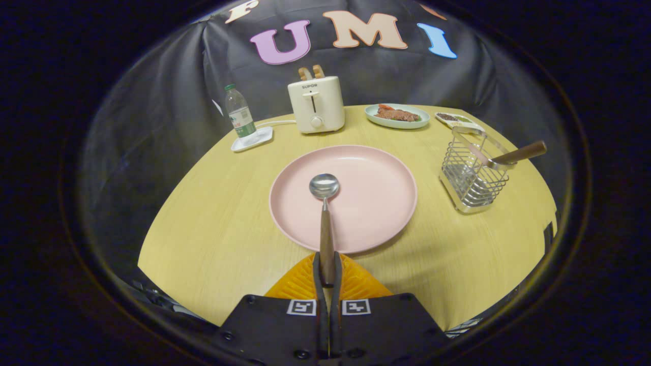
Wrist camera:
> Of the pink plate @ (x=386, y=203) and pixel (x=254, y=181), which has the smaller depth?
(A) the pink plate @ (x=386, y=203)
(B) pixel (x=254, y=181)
(A) the pink plate @ (x=386, y=203)
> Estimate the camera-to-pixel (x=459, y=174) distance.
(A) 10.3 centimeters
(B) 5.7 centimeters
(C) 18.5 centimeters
(C) 18.5 centimeters
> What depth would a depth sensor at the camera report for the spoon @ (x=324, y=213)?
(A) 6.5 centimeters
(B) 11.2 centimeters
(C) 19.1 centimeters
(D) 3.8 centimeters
(C) 19.1 centimeters
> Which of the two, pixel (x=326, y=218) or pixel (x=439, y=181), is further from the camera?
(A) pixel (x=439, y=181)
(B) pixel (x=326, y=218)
(A) pixel (x=439, y=181)
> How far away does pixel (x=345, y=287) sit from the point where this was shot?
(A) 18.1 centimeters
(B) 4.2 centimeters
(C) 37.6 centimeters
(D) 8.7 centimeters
(D) 8.7 centimeters
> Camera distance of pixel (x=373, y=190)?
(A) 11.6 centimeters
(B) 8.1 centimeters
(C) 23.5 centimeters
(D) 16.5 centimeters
(C) 23.5 centimeters
